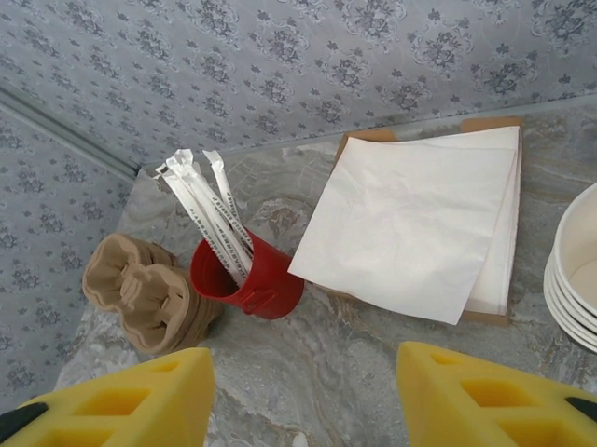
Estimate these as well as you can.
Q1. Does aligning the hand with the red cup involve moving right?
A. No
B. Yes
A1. A.

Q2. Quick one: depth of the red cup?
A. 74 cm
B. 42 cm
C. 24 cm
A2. B.

